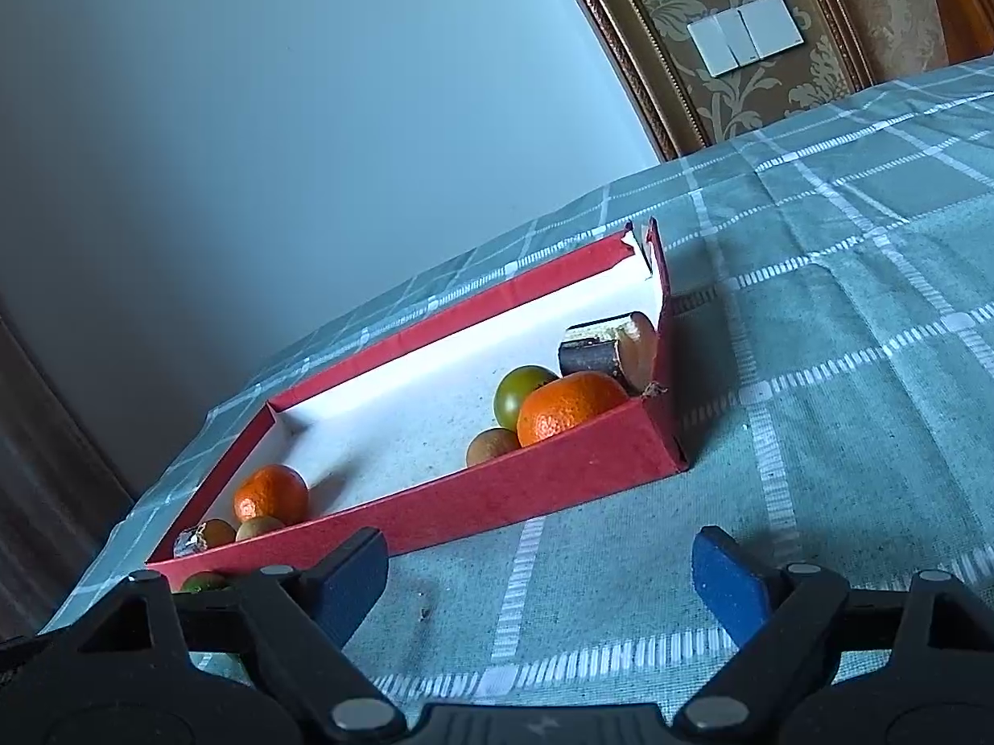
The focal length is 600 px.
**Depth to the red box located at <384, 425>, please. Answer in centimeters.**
37.0 cm.

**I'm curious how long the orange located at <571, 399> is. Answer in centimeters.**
3.9 cm.

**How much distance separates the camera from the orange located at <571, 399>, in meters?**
0.211 m.

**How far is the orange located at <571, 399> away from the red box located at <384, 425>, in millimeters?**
194 mm.

